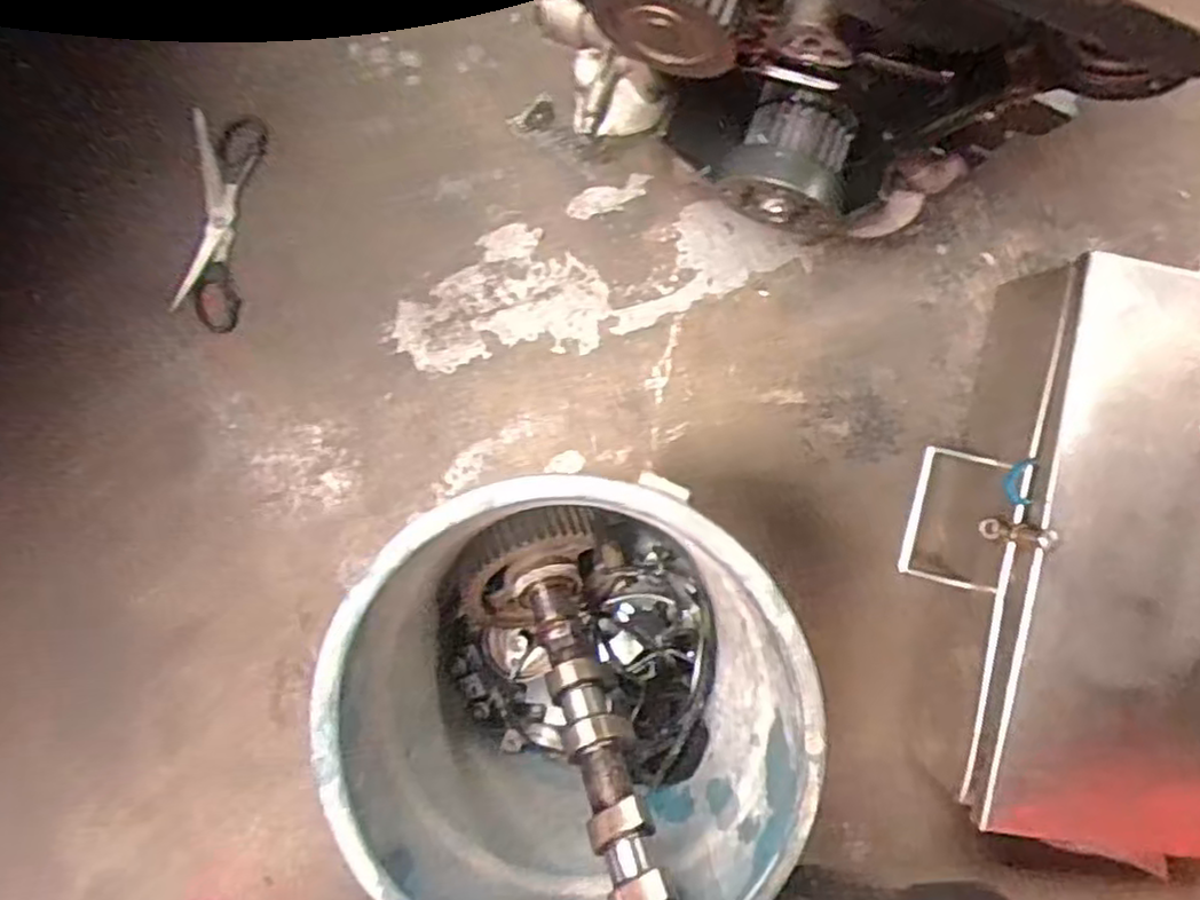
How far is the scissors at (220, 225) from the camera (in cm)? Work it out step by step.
Opposite edges: (240, 117), (214, 333)
Real span across the view ≈ 17.3 cm
Apparent span = √((240 − 214)² + (333 − 117)²) = 218 px
Focal length ≈ 820 px
Distance from the camera = focal length × real span / apparent span = 820 × 17.3 / 218 = 65.1 cm
